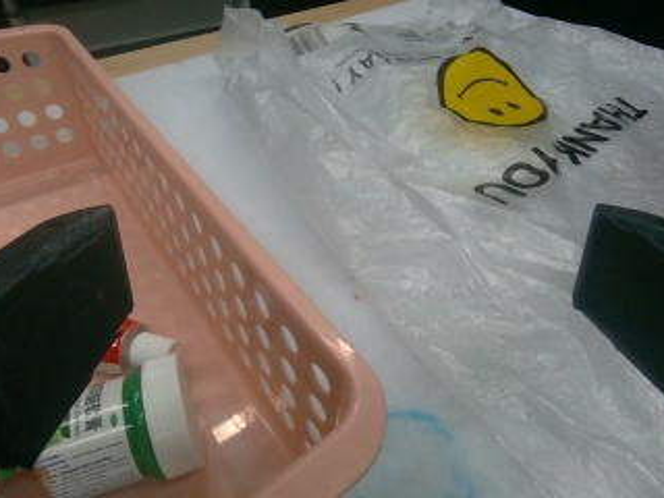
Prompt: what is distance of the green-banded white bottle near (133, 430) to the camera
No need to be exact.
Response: It's 14 centimeters away.

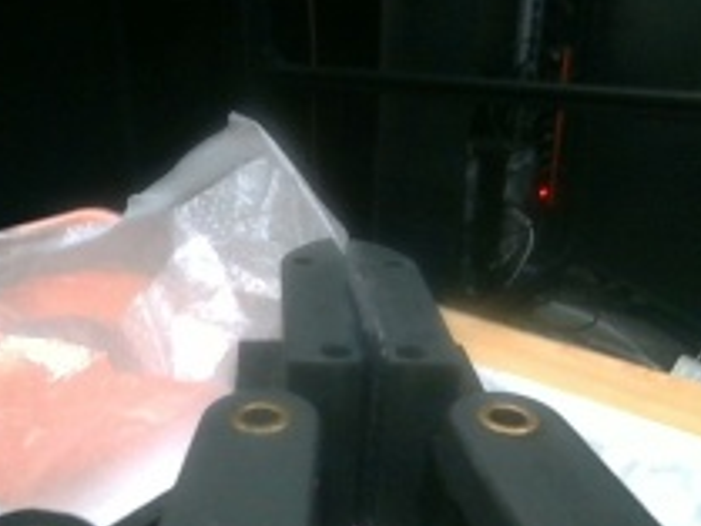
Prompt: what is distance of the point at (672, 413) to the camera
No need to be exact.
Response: It's 45 centimeters away.

